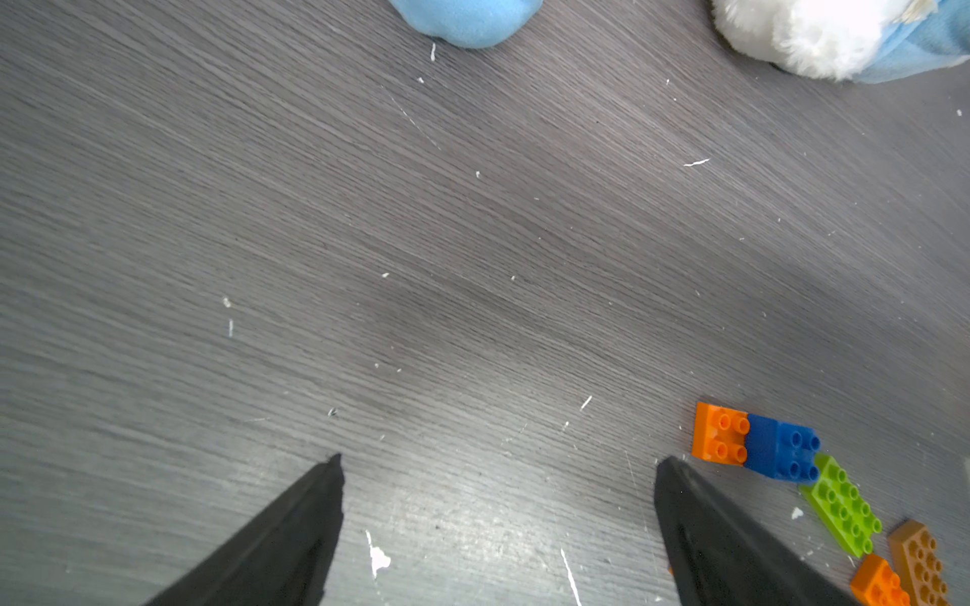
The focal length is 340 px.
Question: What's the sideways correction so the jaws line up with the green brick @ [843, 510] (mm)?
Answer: 244 mm to the right

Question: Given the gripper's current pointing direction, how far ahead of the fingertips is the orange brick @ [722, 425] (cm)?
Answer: ~9.0 cm

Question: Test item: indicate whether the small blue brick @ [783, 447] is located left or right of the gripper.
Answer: right

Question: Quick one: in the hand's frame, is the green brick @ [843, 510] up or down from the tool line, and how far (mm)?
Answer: 144 mm down

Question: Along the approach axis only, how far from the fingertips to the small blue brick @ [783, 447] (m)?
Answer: ~0.077 m

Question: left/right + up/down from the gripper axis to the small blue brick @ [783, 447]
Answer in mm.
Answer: 172 mm to the right, 78 mm down

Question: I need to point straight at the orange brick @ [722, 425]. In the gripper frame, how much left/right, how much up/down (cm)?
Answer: 14.4 cm to the right, 7.6 cm down

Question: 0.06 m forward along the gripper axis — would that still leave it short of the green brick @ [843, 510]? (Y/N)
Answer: Y

